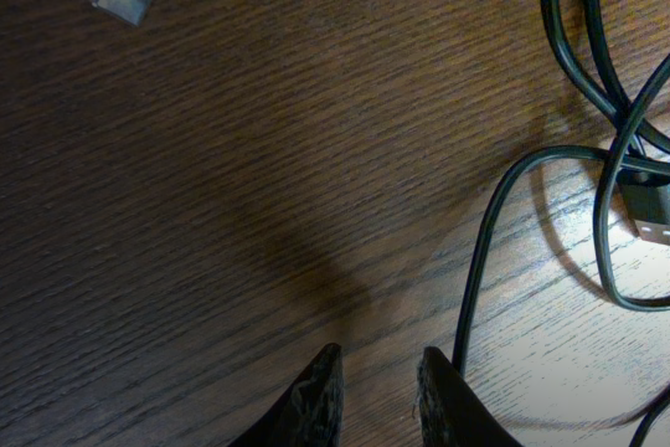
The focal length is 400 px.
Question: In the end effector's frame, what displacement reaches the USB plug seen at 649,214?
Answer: I'd say 78mm right, 22mm up and 38mm forward.

